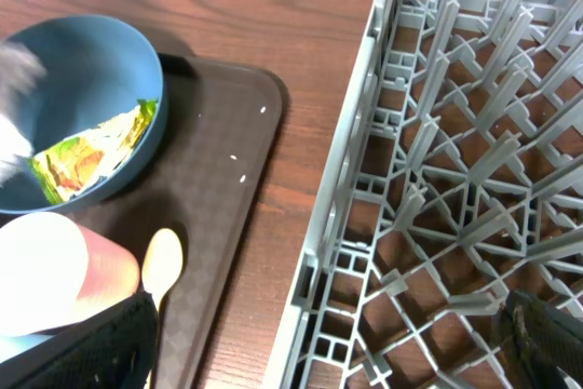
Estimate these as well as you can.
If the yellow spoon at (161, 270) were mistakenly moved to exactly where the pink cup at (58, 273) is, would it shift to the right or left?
Left.
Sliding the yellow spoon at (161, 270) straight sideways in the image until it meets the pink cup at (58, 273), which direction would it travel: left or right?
Left.
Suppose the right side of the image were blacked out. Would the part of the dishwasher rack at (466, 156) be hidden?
Yes.
